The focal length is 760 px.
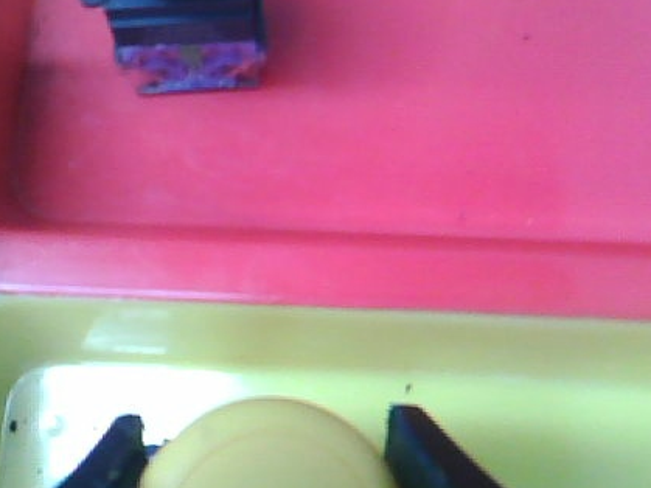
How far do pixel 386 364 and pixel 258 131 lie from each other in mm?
69

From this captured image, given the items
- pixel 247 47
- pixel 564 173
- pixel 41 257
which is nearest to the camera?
pixel 41 257

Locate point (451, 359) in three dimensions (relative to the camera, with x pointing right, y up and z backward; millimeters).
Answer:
(29, -27, -181)

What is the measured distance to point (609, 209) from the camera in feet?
0.663

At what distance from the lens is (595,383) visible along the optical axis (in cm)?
18.9

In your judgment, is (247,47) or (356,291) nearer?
(356,291)

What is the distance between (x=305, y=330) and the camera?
6.62 inches

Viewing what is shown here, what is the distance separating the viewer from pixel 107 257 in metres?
0.160

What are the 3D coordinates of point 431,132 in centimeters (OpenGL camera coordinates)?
(2.7, 2.9, -20.4)

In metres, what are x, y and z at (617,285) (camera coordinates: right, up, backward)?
(0.060, -0.009, -0.165)

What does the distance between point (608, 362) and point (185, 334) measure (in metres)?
0.096

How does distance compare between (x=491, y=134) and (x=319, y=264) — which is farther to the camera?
(x=491, y=134)

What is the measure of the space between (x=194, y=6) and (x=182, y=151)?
0.042m

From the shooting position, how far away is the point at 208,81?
19.7 centimetres

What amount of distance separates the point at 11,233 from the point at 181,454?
0.289 ft

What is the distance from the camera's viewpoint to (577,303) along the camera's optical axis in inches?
6.43

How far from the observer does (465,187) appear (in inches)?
7.91

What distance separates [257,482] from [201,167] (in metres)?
0.119

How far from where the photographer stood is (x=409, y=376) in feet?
0.614

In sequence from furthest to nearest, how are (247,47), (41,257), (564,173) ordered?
(564,173), (247,47), (41,257)

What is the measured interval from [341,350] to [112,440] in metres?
0.083

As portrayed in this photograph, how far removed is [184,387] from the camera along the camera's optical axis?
183 mm

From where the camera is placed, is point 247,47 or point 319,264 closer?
point 319,264
